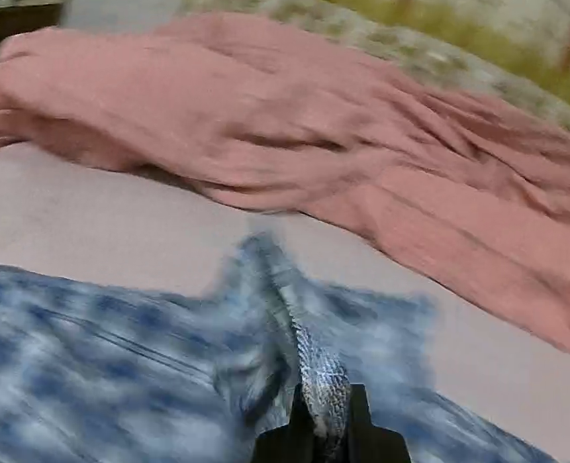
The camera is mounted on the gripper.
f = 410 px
What's the depth to the rumpled pink blanket @ <362, 162> (cm)? Just the number.
56.3

What's the depth to pixel <189, 26> (cm)? Just the number.
65.5

What's the depth to pixel <500, 210> (cm)? Just the number.
49.6

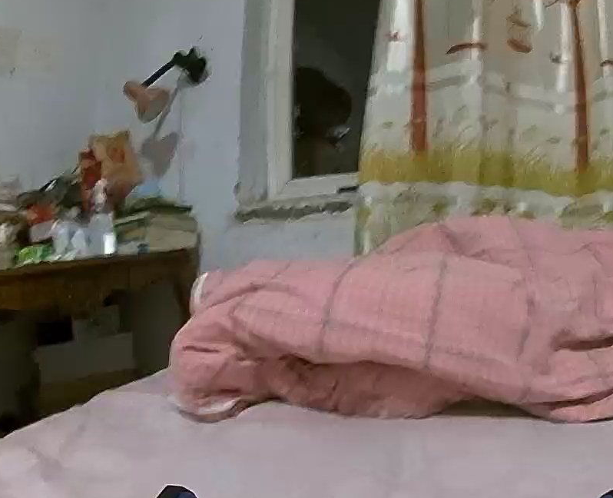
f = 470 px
What's the depth to the cluttered wooden bench @ <43, 287> (cm)? Just the number.
99.7

What's the depth to the pink bed @ <89, 495> (cm)? Just the number.
34.7

What's the depth to pixel <409, 447> (cm)? Just the number.
42.7

